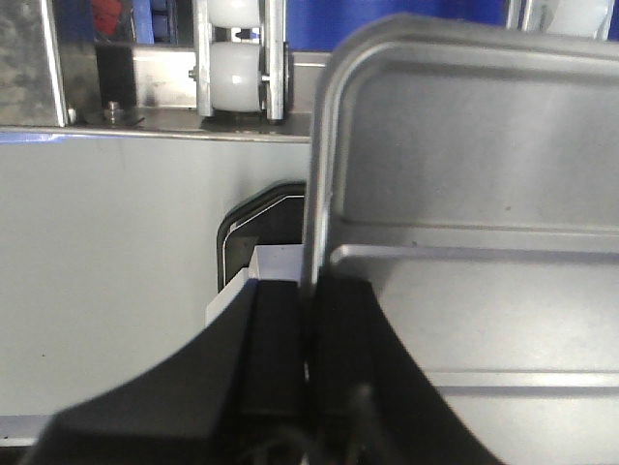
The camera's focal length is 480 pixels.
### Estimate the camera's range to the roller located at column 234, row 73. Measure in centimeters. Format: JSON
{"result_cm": 21.6}

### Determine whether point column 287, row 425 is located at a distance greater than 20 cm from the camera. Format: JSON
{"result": false}

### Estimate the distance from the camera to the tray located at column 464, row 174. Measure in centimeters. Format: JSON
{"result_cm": 11.7}

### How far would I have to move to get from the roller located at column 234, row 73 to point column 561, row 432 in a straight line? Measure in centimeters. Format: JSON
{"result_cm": 18.5}

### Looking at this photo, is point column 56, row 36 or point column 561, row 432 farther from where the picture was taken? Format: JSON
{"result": "point column 56, row 36"}

